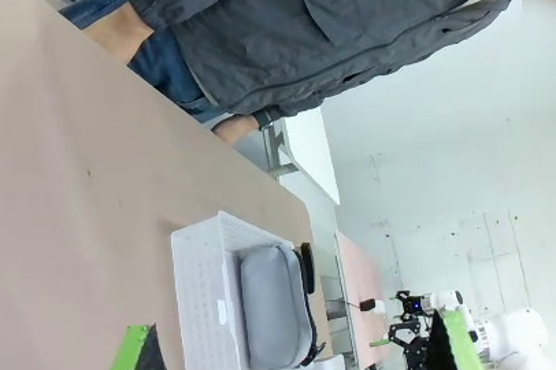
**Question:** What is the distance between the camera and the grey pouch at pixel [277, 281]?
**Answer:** The grey pouch at pixel [277, 281] sits about 71.9 centimeters away.

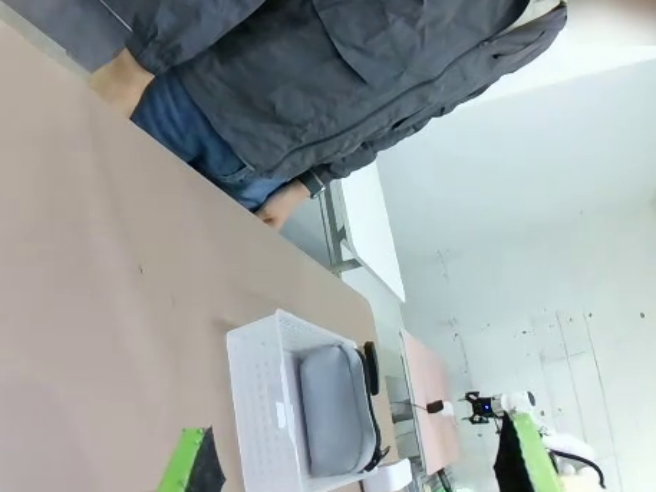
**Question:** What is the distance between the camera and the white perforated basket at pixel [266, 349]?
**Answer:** The white perforated basket at pixel [266, 349] sits about 57.2 centimeters away.

